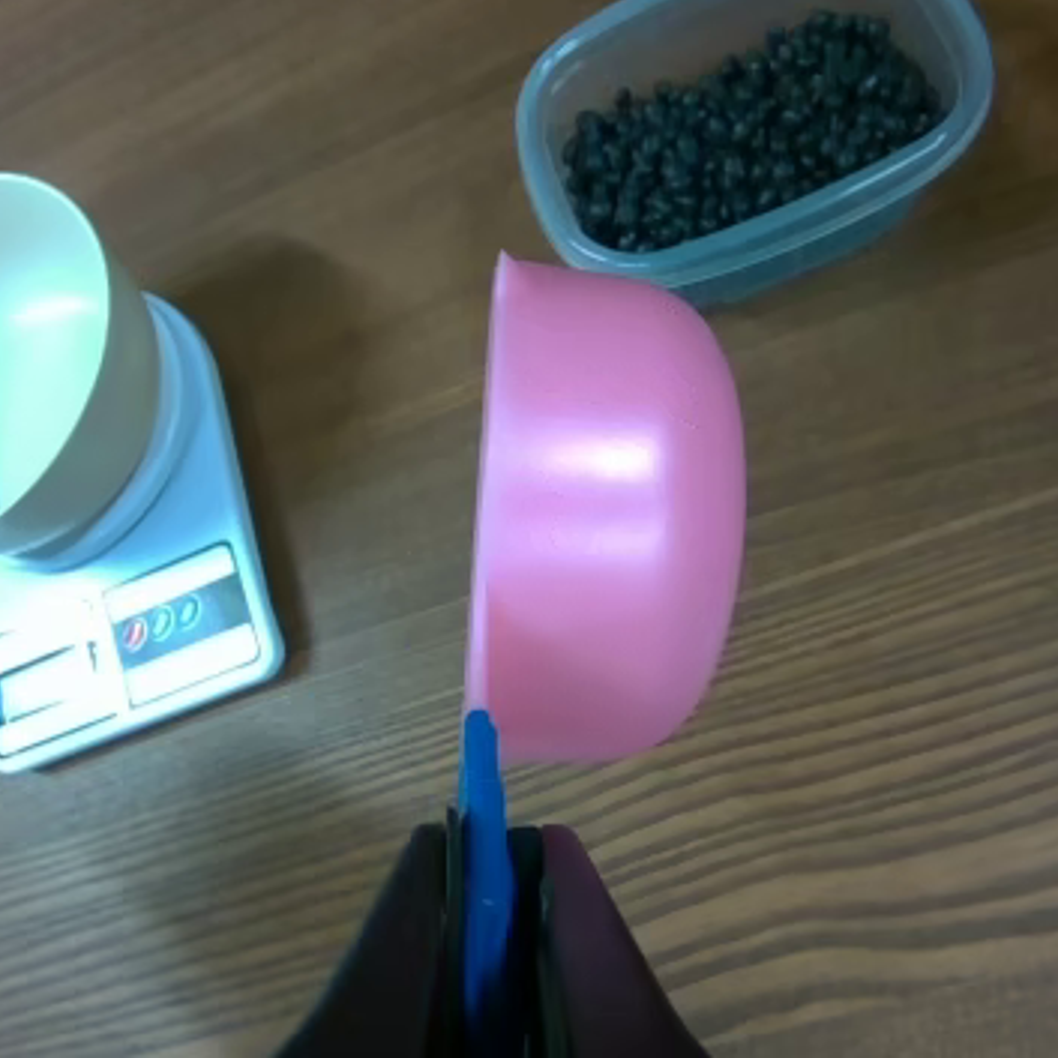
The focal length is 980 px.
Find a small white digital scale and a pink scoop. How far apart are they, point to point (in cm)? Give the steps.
Small white digital scale: at (118, 624), depth ≈ 43.0 cm
Pink scoop: at (609, 531), depth ≈ 10.6 cm
Offset in the image plane ≈ 18.6 cm
Depth offset = 43.0 - 10.6 = 32.4 cm
Distance = √(offset in the image plane² + depth offset²) = √(18.6² + 32.4²) = 37.4 cm
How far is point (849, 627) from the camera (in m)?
0.36
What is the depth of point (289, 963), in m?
0.39
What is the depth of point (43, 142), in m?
0.55
